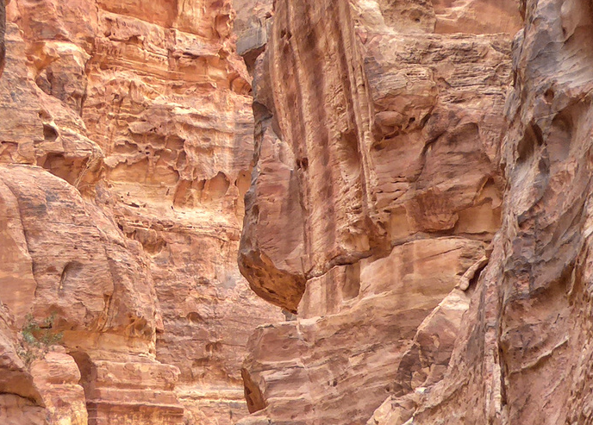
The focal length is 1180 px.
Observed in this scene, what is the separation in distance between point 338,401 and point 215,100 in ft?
125

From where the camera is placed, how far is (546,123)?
1221 centimetres

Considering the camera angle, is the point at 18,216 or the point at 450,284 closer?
the point at 450,284

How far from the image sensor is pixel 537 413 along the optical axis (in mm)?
11185

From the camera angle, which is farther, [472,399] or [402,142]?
[402,142]

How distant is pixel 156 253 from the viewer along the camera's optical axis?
194ft

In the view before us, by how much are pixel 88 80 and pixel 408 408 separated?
38.8m

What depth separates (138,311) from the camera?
45.8m

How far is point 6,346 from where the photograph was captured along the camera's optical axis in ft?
78.0

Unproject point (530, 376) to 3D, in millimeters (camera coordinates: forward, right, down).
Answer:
(11456, 2253, 1577)

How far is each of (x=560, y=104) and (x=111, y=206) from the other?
1810 inches

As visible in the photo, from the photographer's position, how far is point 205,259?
197 ft

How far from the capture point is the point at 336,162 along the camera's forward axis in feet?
101

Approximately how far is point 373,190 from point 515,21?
5.90 m

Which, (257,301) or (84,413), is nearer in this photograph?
(84,413)

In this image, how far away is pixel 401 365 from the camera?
25.4m

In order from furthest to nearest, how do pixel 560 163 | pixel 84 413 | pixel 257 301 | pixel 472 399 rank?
pixel 257 301 → pixel 84 413 → pixel 472 399 → pixel 560 163

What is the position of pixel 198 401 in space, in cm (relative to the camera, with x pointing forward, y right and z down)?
(5487, -456, 878)

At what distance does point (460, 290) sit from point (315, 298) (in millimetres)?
6758

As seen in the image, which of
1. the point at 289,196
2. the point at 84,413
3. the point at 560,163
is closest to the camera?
the point at 560,163

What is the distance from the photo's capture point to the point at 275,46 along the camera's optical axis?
33.5 metres

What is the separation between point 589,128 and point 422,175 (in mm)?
17042

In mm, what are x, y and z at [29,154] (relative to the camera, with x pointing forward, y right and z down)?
(48912, -11139, -2412)
